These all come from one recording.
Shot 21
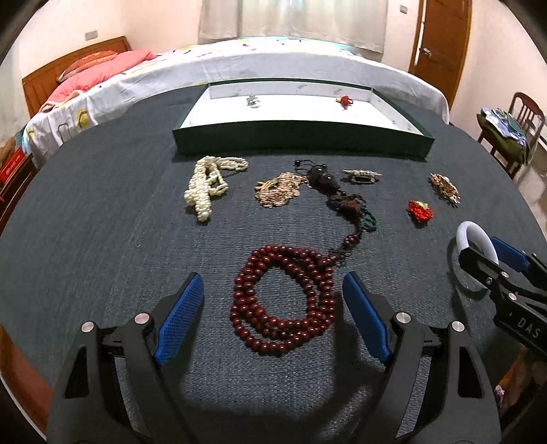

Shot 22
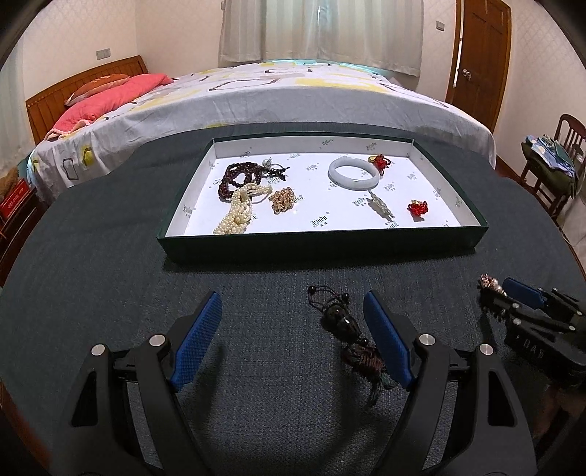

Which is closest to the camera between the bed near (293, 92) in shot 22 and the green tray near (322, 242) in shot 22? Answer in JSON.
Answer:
{"answer": "green tray"}
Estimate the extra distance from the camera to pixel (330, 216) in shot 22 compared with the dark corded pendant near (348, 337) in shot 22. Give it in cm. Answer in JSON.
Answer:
{"answer_cm": 9.0}
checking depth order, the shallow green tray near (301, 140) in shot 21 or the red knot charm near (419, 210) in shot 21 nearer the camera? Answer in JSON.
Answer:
{"answer": "red knot charm"}
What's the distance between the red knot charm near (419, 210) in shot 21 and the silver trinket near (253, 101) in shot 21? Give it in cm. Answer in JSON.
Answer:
{"answer_cm": 29.1}
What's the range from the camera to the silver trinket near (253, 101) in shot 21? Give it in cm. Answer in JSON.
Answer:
{"answer_cm": 30.6}
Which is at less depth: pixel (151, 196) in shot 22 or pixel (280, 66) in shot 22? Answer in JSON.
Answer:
{"answer": "pixel (151, 196) in shot 22"}
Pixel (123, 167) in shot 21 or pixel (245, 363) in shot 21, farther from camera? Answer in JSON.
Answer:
{"answer": "pixel (123, 167) in shot 21"}
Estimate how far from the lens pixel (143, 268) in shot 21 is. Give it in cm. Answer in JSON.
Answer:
{"answer_cm": 13.0}
